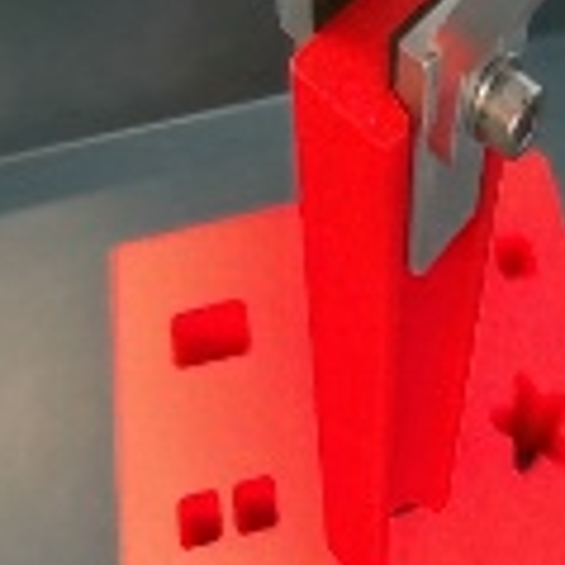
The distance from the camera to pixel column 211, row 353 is 38.7 cm.
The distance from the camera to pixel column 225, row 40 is 46.1 cm.
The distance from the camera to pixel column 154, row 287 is 37.2 cm.
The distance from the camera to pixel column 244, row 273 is 37.1 cm.
